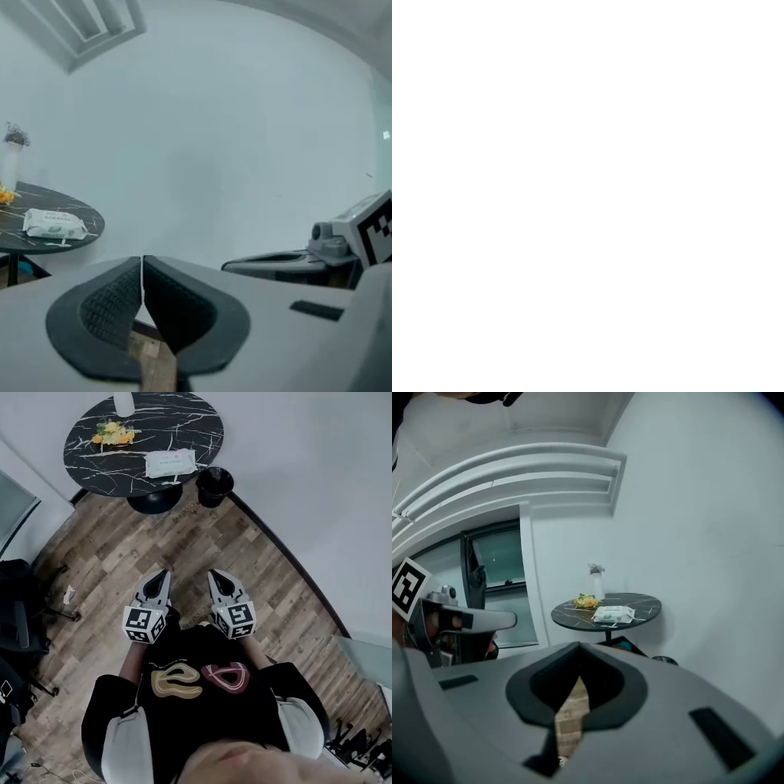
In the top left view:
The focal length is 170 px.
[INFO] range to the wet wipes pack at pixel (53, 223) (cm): 34.9
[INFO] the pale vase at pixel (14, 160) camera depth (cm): 44.8
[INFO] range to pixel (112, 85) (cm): 83.3
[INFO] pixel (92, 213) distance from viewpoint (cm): 71.0
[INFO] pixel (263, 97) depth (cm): 88.9
